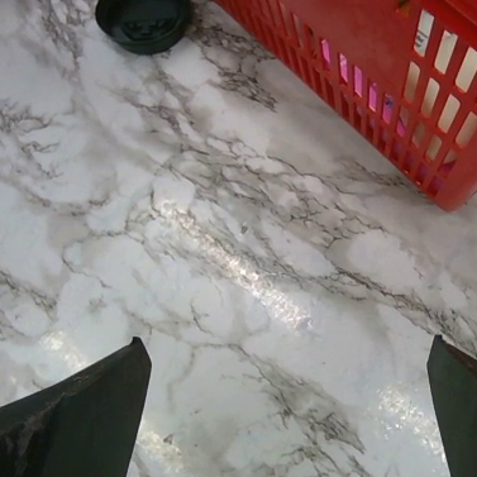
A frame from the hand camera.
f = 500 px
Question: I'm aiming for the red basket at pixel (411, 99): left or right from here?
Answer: right

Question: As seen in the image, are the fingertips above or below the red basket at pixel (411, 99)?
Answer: below

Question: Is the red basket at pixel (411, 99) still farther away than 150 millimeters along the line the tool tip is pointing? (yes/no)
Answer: yes

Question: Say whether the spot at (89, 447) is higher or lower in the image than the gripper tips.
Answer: lower

